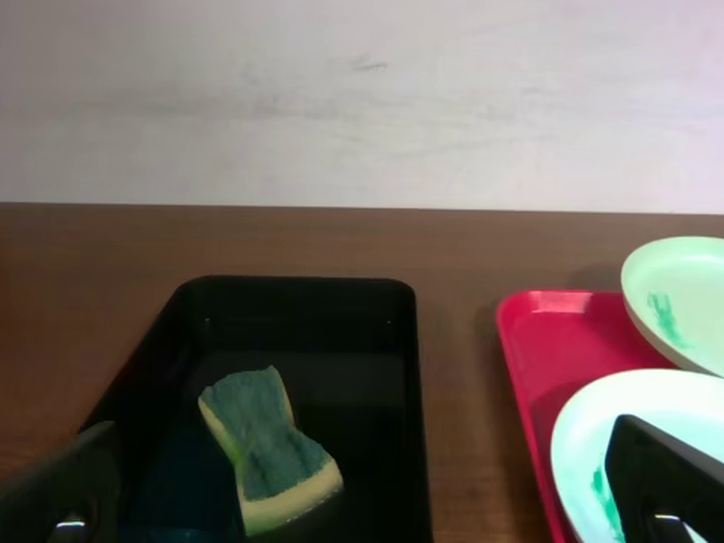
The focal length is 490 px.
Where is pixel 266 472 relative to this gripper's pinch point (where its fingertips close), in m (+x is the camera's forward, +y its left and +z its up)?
(0.158, 0.050, -0.070)

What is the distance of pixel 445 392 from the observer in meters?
0.340

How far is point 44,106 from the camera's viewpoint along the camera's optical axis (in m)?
0.580

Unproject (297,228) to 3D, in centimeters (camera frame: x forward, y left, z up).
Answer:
(57.3, 7.4, 5.0)

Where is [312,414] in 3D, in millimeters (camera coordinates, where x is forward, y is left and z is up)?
(324, 32, -94)

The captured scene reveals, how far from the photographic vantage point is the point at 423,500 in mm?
242

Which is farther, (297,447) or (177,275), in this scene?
(177,275)

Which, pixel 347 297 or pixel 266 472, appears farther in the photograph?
pixel 347 297

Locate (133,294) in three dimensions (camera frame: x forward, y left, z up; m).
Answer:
(0.454, 0.210, -0.022)

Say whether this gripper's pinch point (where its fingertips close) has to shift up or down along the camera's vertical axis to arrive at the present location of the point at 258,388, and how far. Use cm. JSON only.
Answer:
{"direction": "down", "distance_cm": 3.7}

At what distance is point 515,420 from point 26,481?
0.975 ft

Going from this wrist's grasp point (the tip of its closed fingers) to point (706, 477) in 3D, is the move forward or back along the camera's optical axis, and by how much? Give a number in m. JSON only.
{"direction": "back", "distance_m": 0.026}

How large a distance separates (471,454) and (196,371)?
0.202 meters

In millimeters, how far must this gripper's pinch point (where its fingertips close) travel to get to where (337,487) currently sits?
185

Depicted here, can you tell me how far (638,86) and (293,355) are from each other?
1.548 feet

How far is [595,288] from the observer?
0.452 metres

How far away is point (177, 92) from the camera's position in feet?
1.850

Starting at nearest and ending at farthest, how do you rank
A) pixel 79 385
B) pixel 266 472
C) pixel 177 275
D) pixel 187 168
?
pixel 266 472
pixel 79 385
pixel 177 275
pixel 187 168

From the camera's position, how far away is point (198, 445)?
0.991ft

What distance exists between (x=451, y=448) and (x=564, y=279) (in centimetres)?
24.2

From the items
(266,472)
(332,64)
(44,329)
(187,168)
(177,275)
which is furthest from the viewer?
(187,168)

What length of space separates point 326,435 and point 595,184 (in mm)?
465

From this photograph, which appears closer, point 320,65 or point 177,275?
point 177,275

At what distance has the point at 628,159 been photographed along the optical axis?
57.0cm

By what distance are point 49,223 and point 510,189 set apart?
561 mm

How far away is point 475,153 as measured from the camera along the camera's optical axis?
0.578 m

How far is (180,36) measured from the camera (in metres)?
0.533
